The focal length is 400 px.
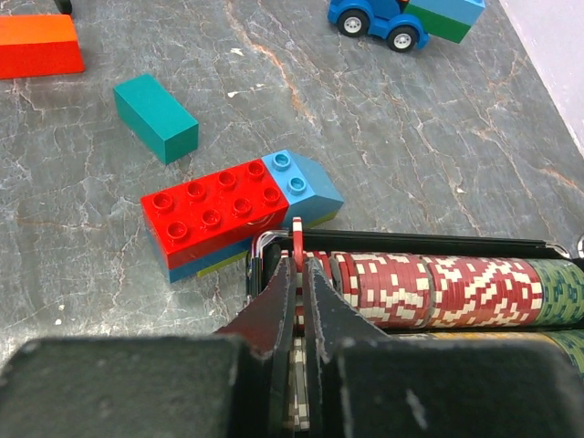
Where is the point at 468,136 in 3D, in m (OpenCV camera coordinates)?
(0.151, -0.071, 0.332)

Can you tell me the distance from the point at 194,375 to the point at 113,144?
0.246 metres

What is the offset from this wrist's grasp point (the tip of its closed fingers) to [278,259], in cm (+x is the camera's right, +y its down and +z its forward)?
(-1.0, 0.2, 4.4)

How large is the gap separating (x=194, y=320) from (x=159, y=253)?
1.59 inches

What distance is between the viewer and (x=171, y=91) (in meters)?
0.279

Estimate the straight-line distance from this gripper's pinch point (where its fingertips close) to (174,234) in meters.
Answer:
0.063

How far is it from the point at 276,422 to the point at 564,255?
0.254 meters

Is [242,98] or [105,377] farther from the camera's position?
[242,98]

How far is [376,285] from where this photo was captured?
188 millimetres

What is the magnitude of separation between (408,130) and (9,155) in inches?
10.76

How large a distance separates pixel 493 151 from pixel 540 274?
14.9 centimetres

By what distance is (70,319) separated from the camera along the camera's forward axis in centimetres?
19.5

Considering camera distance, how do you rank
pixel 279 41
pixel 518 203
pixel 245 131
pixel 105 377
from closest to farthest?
pixel 105 377, pixel 245 131, pixel 518 203, pixel 279 41

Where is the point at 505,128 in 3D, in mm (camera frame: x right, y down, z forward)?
(194, -82, 350)

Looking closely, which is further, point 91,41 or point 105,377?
point 91,41

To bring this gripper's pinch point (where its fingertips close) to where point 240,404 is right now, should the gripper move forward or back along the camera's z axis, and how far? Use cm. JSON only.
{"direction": "back", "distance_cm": 11.3}

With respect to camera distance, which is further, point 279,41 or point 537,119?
point 537,119

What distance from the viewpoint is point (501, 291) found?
20.4 cm

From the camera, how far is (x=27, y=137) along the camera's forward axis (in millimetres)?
237

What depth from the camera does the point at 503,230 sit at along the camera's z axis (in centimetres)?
28.9

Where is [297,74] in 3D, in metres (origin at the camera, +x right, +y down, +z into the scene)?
(0.005, -0.117, 0.318)

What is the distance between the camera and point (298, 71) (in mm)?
320

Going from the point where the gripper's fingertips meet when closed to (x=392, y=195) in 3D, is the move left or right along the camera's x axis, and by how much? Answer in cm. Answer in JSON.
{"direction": "right", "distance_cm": 6.9}

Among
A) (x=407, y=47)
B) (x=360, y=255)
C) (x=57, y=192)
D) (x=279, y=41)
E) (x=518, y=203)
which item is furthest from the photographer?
(x=407, y=47)

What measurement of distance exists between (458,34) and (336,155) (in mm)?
186

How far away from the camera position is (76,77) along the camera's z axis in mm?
266

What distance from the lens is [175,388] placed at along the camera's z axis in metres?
0.032
